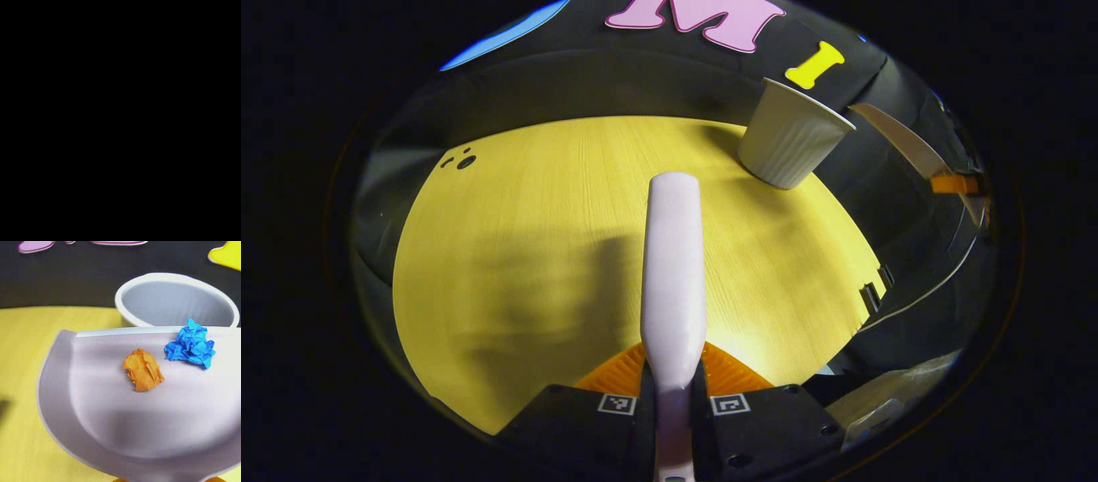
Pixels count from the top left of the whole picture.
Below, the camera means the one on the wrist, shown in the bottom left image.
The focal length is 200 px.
Question: Which is the more distant of the white garbage bin located at (175, 301) and the orange paper ball located at (143, 369)? Reply in plain English.
Answer: The more distant is the white garbage bin.

Question: what is distance of the blue paper ball located at (191, 345) to the camera
(in cm) Reply in plain English.
Answer: Depth: 16.9 centimeters.

Question: Need the closer of pixel (19, 414) and the white dustpan located at (165, 417) to the camera. Reply in plain English.
Answer: The white dustpan located at (165, 417) is closer.

